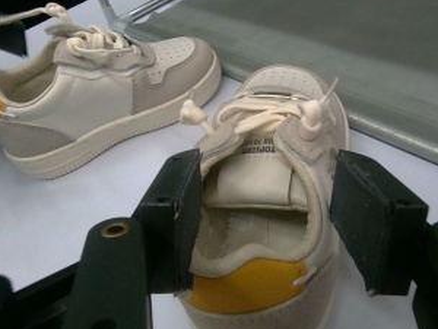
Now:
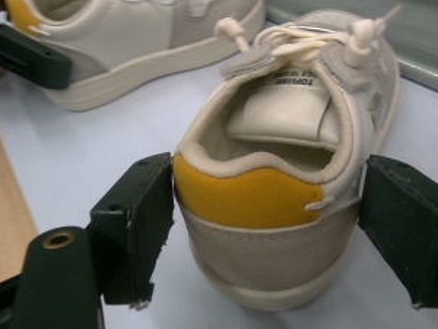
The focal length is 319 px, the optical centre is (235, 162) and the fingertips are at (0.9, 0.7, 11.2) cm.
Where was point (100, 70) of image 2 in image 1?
[67, 141]
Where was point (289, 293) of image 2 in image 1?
out of view
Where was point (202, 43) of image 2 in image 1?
[162, 106]
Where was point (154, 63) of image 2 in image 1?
[118, 129]
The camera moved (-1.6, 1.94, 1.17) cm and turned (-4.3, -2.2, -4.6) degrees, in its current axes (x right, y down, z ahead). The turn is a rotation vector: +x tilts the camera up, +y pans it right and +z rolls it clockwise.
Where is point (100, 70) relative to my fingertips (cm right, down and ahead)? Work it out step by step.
Match in image 1: (67, 141)
Lens distortion: small
With the camera's turn undone = (67, 141) rotated by (4.3, 2.2, 4.6) degrees = (84, 105)
Parallax in y = 105 - 70 = 35 px
Pixels from centre = 105 - 162 = -57 px
Depth = (focal length × move down - pixels from centre × move ahead) / parallax = (319 × 1.94 - (-57) × 1.17) / 35 = (618.86 - (-66.69)) / 35 = 685.55 / 35 = 19.6 cm
Right of the camera = (x - centre x) × depth / focal length = (100 - 235) × 19.6 / 319 = -8.3 cm
Down from the camera = (y - centre y) × depth / focal length = (70 - 162) × 19.6 / 319 = -5.7 cm
From the fingertips = (right, down, depth) - fingertips = (-8.3, -5.7, 19.6) - (0.9, 0.7, 11.2) = (-9.2, -6.4, 8.4) cm
If I closed now, would that point be between the fingertips? no
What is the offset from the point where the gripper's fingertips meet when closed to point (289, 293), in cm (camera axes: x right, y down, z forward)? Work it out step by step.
Match in image 1: out of view, so can't triangulate
Depth by eye ≈ 9.2 cm
Right of the camera = (x - centre x) × depth / focal length = (289 - 235) × 9.2 / 319 = 1.6 cm
Down from the camera = (y - centre y) × depth / focal length = (293 - 162) × 9.2 / 319 = 3.8 cm
From the fingertips = (right, down, depth) - fingertips = (1.6, 3.8, 9.2) - (0.9, 0.7, 11.2) = (0.7, 3.1, -2.0) cm
If I closed now, would that point be between the fingertips? no
